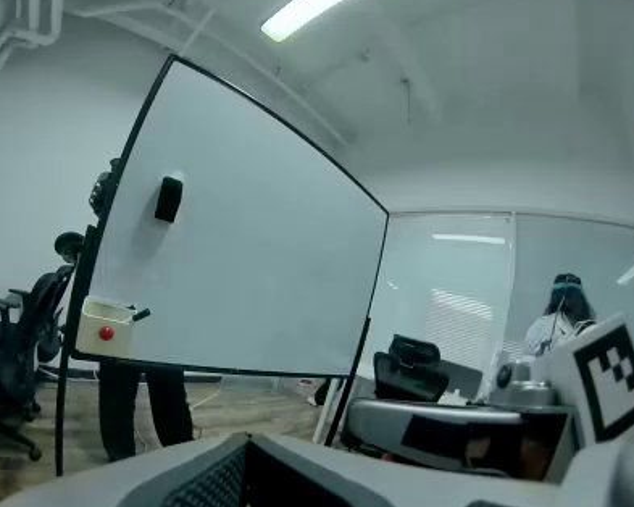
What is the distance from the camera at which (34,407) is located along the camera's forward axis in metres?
0.642

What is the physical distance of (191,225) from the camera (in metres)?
0.601

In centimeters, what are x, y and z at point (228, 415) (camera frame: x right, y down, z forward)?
(-74.6, 146.3, 177.2)

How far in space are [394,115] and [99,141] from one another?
2994 millimetres

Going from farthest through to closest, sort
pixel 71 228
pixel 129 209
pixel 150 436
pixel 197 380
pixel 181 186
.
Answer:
1. pixel 197 380
2. pixel 71 228
3. pixel 150 436
4. pixel 181 186
5. pixel 129 209

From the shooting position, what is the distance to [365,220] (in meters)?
1.232

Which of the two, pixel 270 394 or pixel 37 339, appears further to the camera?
pixel 270 394

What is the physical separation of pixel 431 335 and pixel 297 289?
6.774 ft

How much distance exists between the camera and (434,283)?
8.353ft

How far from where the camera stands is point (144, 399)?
58.93 inches

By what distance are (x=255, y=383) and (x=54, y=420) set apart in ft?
7.552

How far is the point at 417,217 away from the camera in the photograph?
285.2 centimetres

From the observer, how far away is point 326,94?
9.298ft

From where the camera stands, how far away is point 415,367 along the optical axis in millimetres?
1440

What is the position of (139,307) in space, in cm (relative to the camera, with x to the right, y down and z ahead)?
(-43.0, 11.7, 48.1)

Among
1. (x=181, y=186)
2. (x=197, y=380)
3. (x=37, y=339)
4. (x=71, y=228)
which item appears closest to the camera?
(x=181, y=186)

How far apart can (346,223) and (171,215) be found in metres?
0.745

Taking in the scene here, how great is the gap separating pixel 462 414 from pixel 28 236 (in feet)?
8.144

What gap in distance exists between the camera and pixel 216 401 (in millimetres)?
1958

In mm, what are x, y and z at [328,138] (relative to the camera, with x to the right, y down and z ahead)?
(205, -1625, 3522)

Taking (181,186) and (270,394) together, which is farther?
(270,394)

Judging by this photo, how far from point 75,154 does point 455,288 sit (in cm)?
366.5
